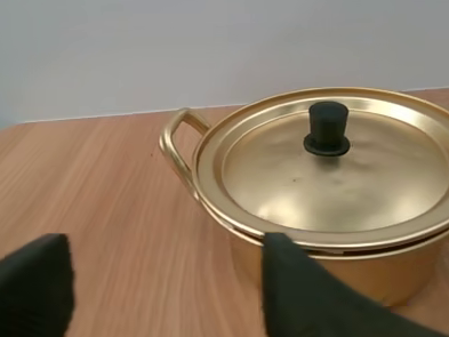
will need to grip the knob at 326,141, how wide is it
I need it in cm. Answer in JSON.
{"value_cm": 2.0}
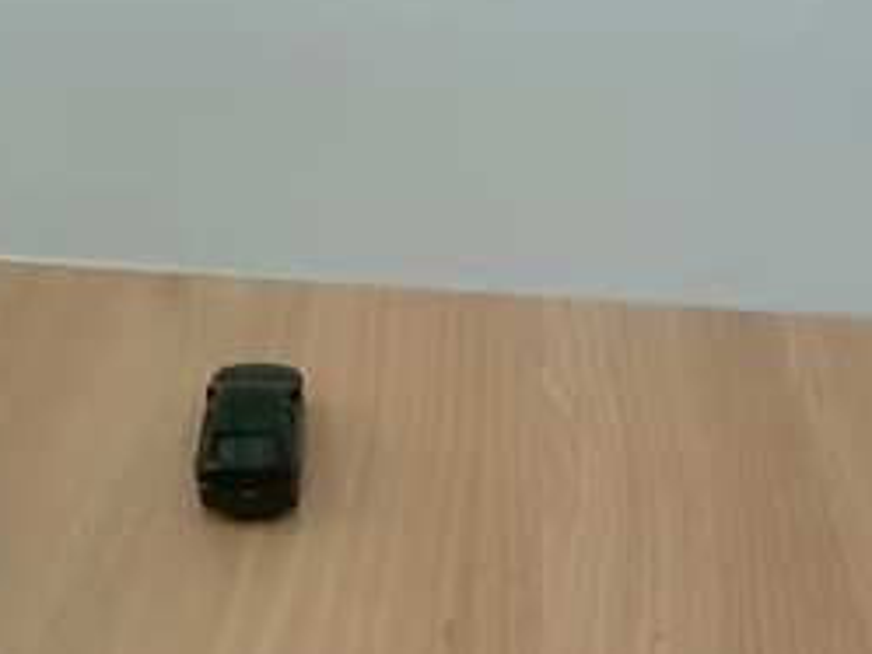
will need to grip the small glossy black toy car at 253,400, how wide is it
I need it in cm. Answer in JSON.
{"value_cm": 2.7}
